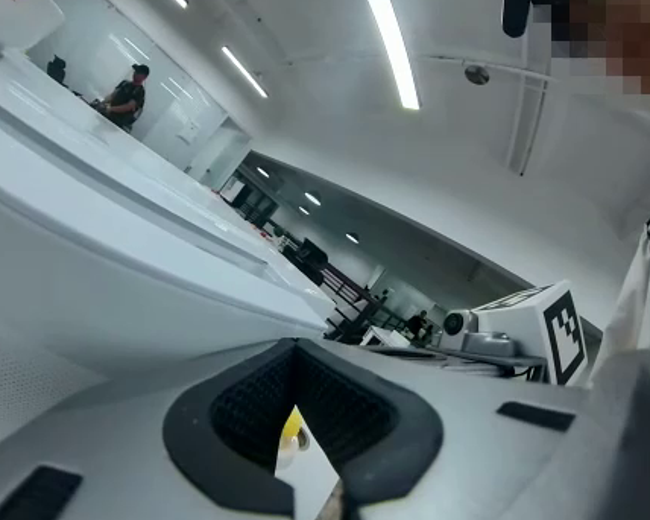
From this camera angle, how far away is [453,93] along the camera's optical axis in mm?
2272

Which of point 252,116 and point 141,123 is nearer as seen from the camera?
point 141,123

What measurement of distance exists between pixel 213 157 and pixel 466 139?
4.87 m

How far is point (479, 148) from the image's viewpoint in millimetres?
2739

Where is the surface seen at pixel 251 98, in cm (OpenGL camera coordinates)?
(-159.3, 362.7, -419.4)

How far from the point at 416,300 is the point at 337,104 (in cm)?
447.9

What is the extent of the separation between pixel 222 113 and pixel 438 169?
4.41 meters

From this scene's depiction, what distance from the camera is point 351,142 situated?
148.60 inches

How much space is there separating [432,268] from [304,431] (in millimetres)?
4976

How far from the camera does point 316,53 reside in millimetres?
2919

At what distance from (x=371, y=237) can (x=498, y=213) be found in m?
2.67

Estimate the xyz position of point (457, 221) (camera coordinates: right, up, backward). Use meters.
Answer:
(1.753, 0.466, -2.825)

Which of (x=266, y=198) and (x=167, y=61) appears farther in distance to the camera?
(x=266, y=198)

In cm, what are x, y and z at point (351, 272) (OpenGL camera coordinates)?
(59.6, -29.3, -518.9)

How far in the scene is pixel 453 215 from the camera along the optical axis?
286.6cm

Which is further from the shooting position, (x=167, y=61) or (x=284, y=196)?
(x=284, y=196)

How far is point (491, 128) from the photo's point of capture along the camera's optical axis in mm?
2344

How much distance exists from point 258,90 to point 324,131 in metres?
1.50

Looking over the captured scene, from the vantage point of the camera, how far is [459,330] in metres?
0.17

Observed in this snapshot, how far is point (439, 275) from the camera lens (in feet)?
15.79

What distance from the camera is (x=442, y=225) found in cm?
289.6
